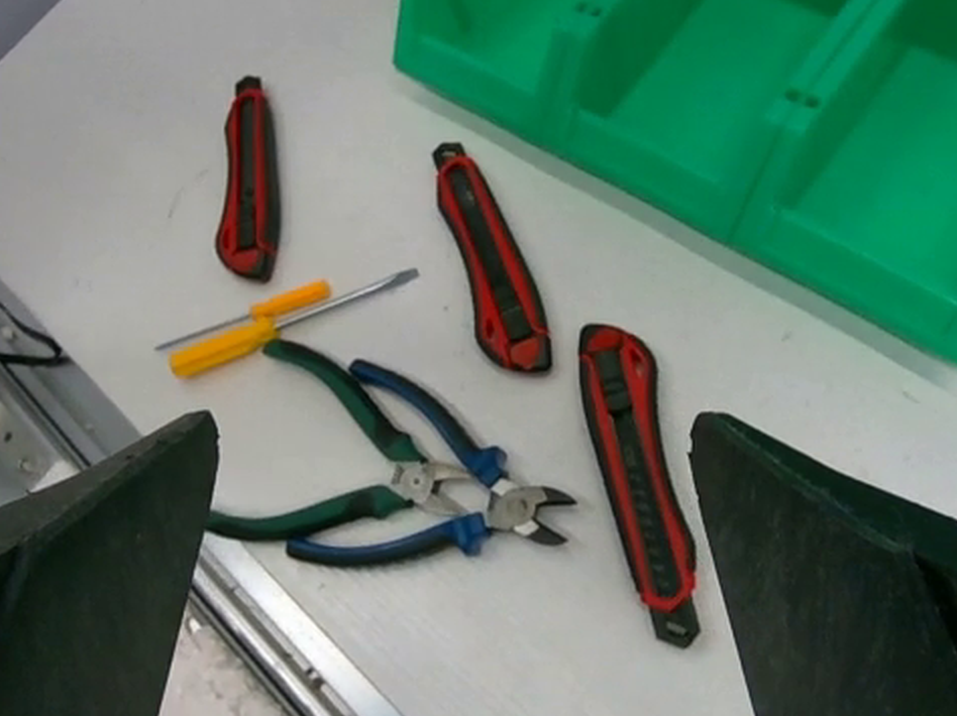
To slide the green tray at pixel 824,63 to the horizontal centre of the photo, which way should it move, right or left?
left
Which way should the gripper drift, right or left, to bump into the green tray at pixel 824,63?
right
